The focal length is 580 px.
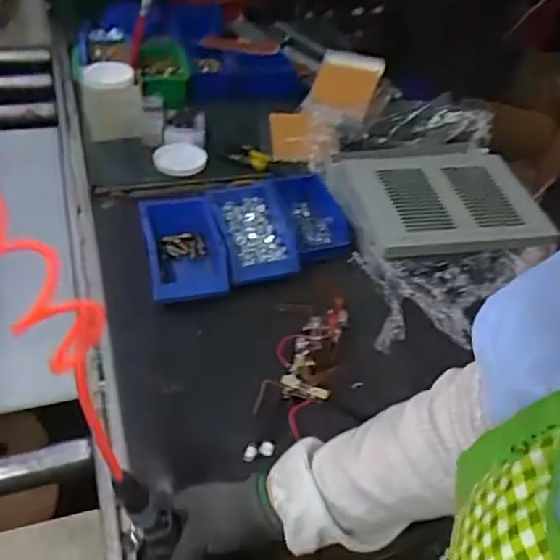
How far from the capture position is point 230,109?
4.165 feet

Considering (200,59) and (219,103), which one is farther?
(200,59)

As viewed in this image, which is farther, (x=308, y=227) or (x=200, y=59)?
(x=200, y=59)

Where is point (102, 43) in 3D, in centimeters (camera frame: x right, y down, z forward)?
(-41.2, -55.0, 133.9)

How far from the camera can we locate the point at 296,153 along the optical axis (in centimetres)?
119.8

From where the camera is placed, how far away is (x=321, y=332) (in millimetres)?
837

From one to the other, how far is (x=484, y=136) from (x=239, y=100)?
53.7cm

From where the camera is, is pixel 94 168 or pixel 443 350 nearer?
pixel 443 350

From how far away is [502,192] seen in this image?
3.460ft

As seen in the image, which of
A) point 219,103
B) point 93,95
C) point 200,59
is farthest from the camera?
point 200,59

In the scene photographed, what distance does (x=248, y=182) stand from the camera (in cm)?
112.4

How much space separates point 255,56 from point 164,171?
487mm

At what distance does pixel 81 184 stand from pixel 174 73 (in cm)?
44.2

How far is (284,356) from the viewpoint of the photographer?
0.812 m

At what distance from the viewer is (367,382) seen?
816 millimetres

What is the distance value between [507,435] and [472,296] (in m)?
0.709

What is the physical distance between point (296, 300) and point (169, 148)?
45.0cm

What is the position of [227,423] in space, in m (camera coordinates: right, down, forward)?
(-0.068, 0.188, 0.754)

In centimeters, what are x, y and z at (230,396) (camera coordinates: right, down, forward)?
(-6.7, 15.6, 77.1)

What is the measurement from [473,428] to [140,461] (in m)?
0.438

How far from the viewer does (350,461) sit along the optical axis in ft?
1.565

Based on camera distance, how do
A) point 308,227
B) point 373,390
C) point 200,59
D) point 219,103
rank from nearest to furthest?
point 373,390
point 308,227
point 219,103
point 200,59

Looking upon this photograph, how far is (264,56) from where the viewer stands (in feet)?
4.736
